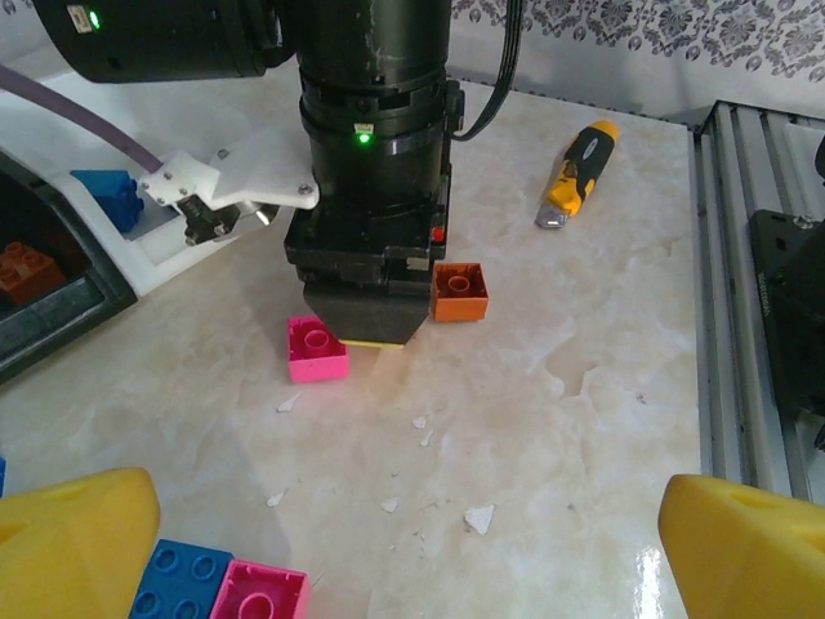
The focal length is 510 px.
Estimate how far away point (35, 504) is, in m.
0.07
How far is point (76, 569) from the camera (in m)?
0.07
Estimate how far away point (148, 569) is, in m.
0.20
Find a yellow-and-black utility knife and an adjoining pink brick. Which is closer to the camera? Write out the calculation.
Yellow-and-black utility knife: pixel (588, 154), depth ~ 42.2 cm
Adjoining pink brick: pixel (255, 592), depth ~ 19.3 cm
Depths: 19.3 < 42.2
Closer to the camera: adjoining pink brick
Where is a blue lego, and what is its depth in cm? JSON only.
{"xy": [182, 580], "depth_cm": 19.6}
